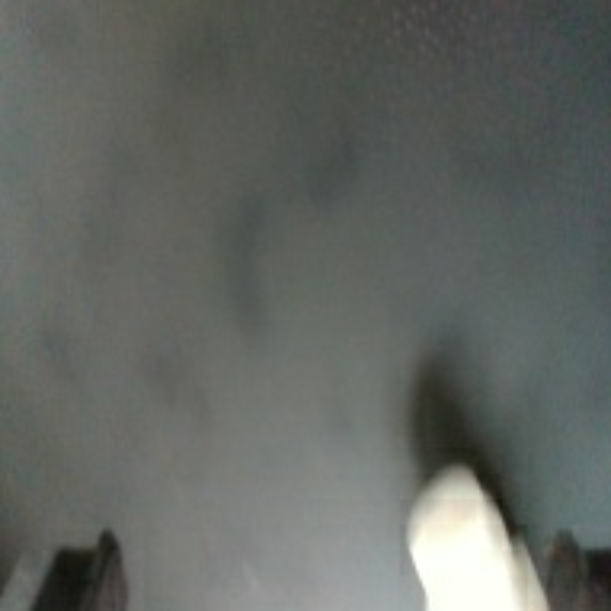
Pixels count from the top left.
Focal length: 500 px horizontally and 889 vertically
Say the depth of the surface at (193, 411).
~147 mm
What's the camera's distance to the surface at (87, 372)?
~146 mm
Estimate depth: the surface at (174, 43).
~130 mm
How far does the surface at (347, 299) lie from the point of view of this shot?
~140 mm
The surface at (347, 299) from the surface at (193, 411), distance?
~48 mm
